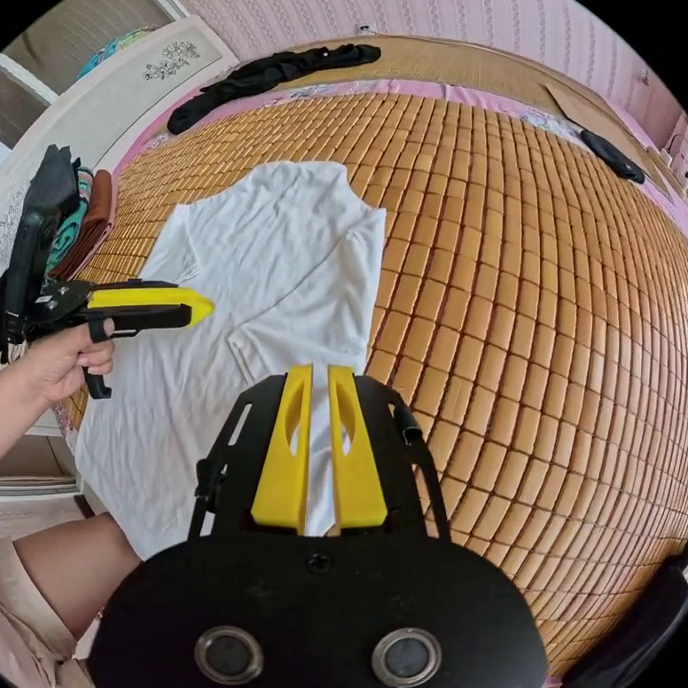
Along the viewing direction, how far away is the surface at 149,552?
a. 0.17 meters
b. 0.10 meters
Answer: a. 0.17 meters
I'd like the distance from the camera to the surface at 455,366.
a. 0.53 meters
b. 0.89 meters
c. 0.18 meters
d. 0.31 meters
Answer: c. 0.18 meters
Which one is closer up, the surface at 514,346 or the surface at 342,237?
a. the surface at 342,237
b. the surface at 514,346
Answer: b. the surface at 514,346
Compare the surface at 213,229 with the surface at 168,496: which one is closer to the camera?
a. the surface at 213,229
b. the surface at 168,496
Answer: b. the surface at 168,496
